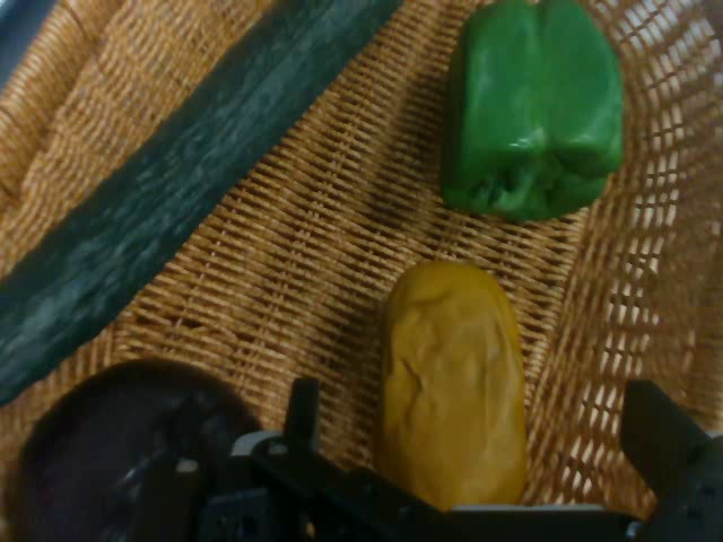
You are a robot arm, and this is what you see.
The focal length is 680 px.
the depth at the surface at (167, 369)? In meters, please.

0.228m

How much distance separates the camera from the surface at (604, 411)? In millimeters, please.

262mm

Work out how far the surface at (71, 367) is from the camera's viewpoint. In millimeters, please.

268mm

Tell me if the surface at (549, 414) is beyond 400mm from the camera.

No

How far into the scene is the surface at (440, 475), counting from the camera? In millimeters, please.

214mm

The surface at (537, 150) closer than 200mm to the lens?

No

